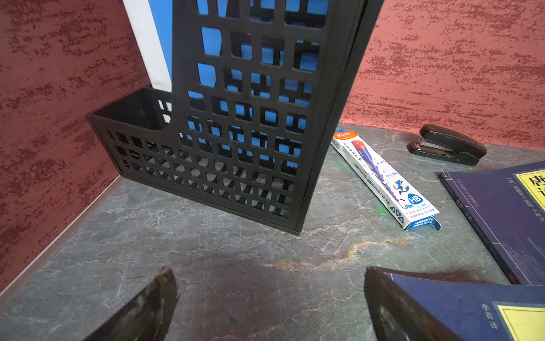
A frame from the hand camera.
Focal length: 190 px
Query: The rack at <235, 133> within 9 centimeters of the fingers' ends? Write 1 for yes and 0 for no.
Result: 0
